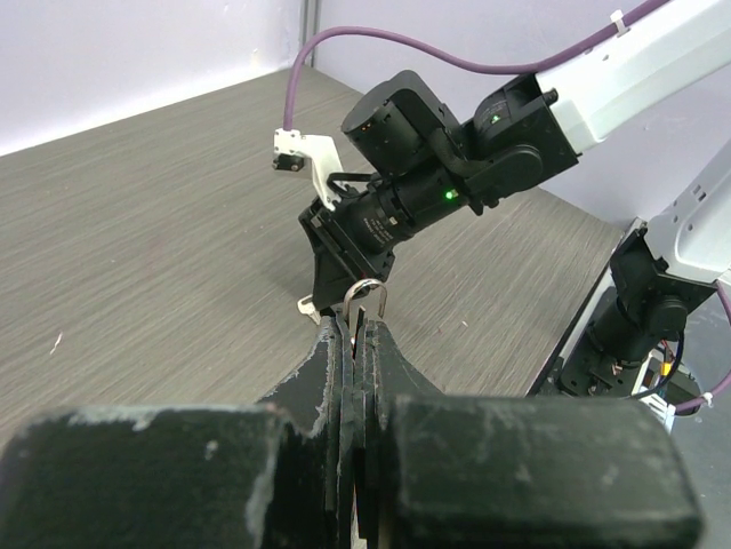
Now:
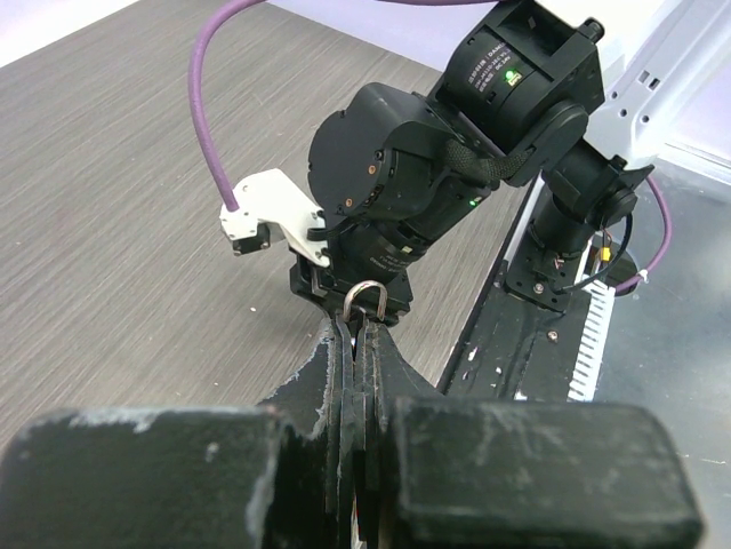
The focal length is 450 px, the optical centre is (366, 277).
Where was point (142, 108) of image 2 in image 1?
[240, 164]
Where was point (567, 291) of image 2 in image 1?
[623, 399]
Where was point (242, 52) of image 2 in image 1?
[335, 130]
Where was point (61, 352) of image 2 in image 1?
[127, 365]
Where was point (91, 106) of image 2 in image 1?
[198, 156]
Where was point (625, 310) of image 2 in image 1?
[686, 432]
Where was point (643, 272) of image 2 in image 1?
[707, 396]
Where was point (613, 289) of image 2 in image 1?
[674, 408]
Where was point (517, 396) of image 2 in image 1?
hidden
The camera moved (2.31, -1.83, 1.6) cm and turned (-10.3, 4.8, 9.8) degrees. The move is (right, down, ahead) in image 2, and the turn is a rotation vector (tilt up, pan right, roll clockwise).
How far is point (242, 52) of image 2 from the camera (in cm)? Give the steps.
Match in image 1: (335, 130)
Lens distortion: small
With the camera's turn undone = (335, 130) rotated by (10.3, -4.8, -9.8) degrees = (259, 43)
Disparity in x = 259 − 242 = 17 px
Pixels from centre = 259 − 366 = -107 px
Depth = (focal length × move right − pixels from centre × move ahead) ÷ disparity = (450 × 2.31 − (-107) × 1.6) ÷ 17 = (1039.5 − (-171.2)) ÷ 17 = 1210.7 ÷ 17 = 71.2 cm
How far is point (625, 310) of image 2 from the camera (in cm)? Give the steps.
Match in image 1: (686, 432)
Lens distortion: small
With the camera's turn undone = (686, 432) rotated by (10.3, -4.8, -9.8) degrees = (636, 293)
Disparity in y = 293 − 310 = -17 px
Pixels from centre = 293 − 277 = 16 px
Depth = (focal length × move down − pixels from centre × move ahead) ÷ disparity = (450 × (-1.83) − 16 × 1.6) ÷ (-17) = (-823.5 − 25.6) ÷ (-17) = -849.1 ÷ (-17) = 49.9 cm
